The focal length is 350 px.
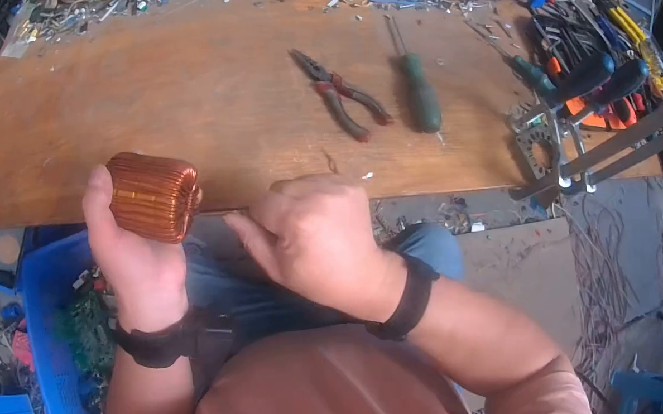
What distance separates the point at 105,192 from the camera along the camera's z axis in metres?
0.193

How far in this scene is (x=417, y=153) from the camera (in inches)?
15.81

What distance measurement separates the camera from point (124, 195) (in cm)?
20.6

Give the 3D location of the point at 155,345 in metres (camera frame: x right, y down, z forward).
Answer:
(-0.135, 0.110, 0.228)

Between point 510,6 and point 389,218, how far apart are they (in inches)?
30.78

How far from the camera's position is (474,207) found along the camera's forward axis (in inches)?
44.64

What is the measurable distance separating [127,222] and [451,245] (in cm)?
56.0

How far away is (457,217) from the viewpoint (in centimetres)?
112.5

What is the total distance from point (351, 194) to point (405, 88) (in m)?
0.244

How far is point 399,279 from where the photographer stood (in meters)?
0.248

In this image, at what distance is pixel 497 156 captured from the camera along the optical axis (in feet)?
1.348

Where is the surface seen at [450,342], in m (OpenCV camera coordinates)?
(0.096, 0.105, 0.244)

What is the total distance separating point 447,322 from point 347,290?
86 mm

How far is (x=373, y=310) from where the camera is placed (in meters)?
0.239

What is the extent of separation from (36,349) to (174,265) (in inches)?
32.16

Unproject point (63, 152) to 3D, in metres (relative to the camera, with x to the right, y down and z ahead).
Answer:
(-0.380, -0.081, 0.379)

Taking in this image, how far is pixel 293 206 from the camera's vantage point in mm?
212

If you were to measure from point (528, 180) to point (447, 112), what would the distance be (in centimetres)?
13.9
